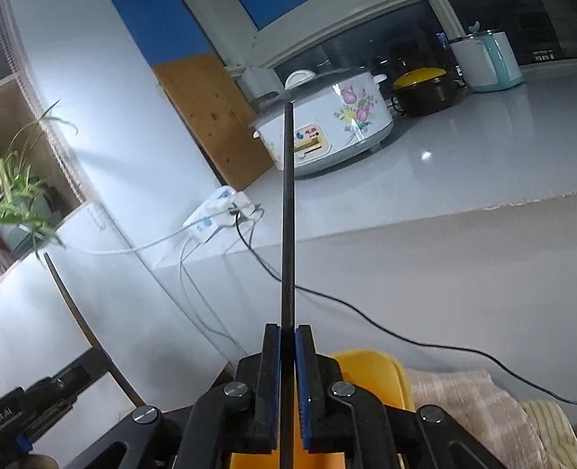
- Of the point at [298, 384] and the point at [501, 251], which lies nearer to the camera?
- The point at [298, 384]
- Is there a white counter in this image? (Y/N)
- Y
